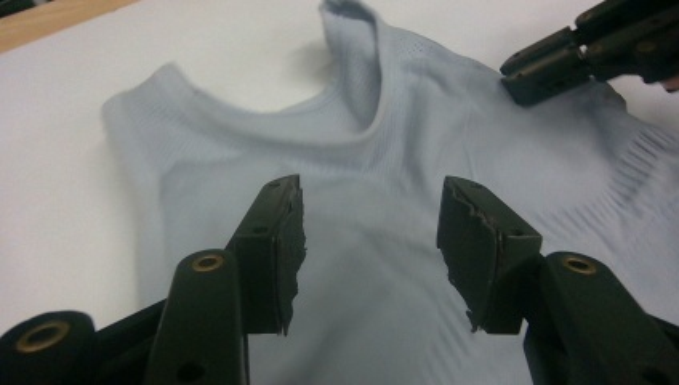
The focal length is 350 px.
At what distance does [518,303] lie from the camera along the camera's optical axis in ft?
0.243

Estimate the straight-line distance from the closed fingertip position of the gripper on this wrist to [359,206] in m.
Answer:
0.097

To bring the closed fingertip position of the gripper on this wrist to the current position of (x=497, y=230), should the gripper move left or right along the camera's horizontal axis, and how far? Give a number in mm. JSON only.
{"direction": "right", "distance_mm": 24}

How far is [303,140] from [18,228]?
0.570 feet

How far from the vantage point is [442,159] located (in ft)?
0.726

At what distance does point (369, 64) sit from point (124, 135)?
0.551ft

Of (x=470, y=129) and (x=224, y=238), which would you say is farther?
(x=470, y=129)

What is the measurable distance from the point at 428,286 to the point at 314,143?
115 mm

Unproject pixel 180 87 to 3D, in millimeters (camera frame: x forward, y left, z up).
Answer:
(237, 109, 72)

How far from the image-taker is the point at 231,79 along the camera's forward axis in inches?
10.52

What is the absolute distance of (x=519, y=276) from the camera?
0.072 metres

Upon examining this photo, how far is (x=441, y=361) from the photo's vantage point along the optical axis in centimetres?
16.6

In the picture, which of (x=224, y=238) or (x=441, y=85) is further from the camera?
(x=441, y=85)

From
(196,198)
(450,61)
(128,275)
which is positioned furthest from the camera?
(450,61)

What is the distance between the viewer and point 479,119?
23.2 centimetres

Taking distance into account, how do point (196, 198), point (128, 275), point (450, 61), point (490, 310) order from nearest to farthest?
point (490, 310) → point (128, 275) → point (196, 198) → point (450, 61)

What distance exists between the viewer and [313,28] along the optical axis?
30.4cm

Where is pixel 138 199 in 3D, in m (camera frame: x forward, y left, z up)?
(0.207, 0.121, -0.004)

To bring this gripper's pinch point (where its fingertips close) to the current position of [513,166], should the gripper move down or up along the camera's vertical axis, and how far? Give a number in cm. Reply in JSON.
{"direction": "up", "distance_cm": 2.5}

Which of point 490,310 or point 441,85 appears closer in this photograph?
point 490,310

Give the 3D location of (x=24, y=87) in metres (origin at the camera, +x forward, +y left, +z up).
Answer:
(0.260, 0.237, 0.080)

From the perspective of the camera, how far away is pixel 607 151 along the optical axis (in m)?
0.219

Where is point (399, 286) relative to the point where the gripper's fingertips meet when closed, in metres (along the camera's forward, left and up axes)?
(0.071, -0.022, -0.042)

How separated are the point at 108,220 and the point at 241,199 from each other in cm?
7.7

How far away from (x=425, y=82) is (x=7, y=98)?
0.303m

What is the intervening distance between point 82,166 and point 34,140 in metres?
0.045

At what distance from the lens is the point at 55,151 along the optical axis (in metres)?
0.228
